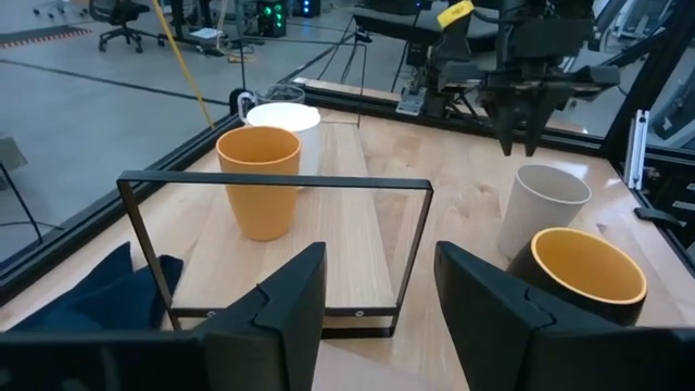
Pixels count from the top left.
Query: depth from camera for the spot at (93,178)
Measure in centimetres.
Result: Around 209.5 cm.
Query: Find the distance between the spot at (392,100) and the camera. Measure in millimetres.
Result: Around 876 mm.
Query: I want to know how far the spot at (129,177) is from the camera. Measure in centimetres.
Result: It's about 21.6 cm away.
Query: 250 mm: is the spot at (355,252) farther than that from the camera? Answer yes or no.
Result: Yes.
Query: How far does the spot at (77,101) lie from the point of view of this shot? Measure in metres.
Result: I'd estimate 2.974 m.
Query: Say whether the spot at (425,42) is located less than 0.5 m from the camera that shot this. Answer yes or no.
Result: No.
